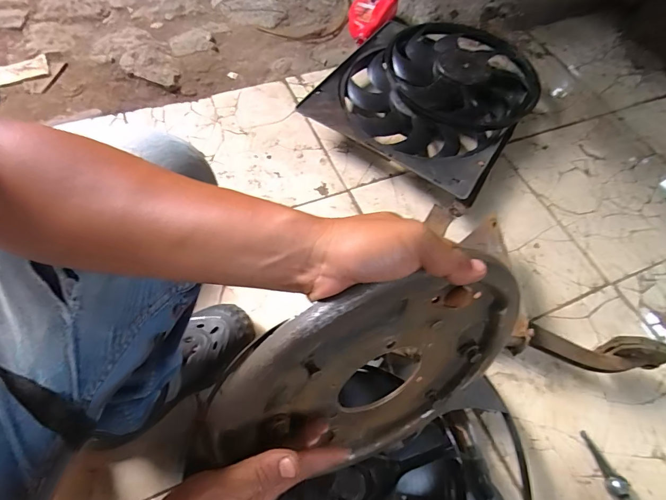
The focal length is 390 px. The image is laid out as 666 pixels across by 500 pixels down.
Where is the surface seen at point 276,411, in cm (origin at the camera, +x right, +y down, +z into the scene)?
(-4.7, 13.5, 32.6)

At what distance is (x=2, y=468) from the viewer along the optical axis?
29.1 cm

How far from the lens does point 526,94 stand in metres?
0.875

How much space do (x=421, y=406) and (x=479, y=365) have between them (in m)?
0.082

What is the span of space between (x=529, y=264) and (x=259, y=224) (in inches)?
26.44

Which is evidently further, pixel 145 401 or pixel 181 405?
pixel 181 405

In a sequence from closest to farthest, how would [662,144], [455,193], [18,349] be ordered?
[18,349]
[455,193]
[662,144]

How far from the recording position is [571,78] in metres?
0.996

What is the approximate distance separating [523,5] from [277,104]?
0.791 meters

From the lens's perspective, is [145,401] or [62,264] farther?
[145,401]

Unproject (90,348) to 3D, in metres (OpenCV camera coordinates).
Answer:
(-0.191, 0.078, 0.306)

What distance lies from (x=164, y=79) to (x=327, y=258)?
87.9 cm

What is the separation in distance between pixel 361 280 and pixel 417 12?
1126mm

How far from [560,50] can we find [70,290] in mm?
1217

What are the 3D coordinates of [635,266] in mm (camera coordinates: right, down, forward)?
(592, 33, 759)

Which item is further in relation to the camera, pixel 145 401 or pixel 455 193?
pixel 455 193

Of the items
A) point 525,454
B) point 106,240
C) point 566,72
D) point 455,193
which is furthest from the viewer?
point 566,72

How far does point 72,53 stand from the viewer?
941mm

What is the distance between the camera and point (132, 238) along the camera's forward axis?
0.798 ft

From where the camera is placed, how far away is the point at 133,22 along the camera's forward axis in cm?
100.6

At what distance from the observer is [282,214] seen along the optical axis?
0.249 meters

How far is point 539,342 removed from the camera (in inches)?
24.25

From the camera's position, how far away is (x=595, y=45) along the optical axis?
3.353 ft
